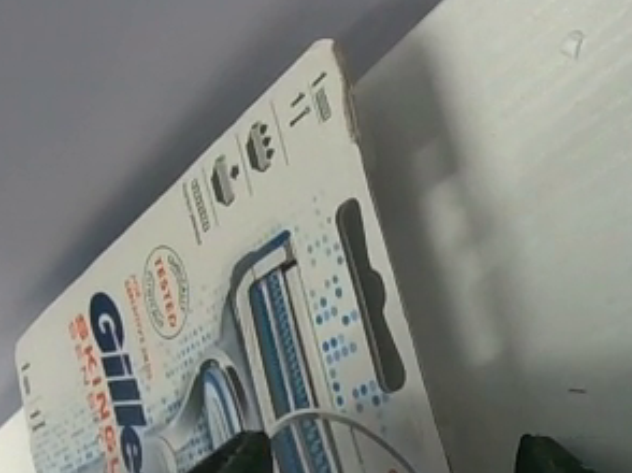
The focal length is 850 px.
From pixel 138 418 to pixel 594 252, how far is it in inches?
5.65

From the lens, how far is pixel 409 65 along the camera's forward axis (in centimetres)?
17.0

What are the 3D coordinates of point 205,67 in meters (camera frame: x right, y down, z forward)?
(-0.022, -0.033, 0.177)

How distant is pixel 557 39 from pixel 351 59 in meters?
0.054

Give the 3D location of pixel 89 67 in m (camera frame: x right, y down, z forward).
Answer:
(-0.042, -0.031, 0.168)

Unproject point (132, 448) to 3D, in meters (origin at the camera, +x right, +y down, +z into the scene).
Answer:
(-0.051, 0.059, 0.236)

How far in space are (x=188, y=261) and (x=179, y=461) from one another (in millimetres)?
51

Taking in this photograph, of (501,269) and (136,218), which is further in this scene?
(136,218)

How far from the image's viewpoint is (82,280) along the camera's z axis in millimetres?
257

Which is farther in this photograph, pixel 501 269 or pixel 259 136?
pixel 259 136

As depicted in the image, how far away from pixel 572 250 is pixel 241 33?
0.248ft

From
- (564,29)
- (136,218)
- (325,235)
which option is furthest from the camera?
(136,218)

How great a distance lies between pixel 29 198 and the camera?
214 mm

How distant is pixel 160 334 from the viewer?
221mm

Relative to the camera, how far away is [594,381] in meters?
0.133

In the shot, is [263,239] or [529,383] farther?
[263,239]

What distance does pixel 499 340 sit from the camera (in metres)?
0.150

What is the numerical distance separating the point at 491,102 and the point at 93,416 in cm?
16.4

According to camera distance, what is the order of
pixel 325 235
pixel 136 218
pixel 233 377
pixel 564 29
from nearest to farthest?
pixel 564 29
pixel 325 235
pixel 233 377
pixel 136 218

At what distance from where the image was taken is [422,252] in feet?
0.548

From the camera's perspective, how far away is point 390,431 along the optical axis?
0.148 metres

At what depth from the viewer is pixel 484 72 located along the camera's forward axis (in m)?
0.153

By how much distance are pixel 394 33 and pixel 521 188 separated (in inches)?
1.95
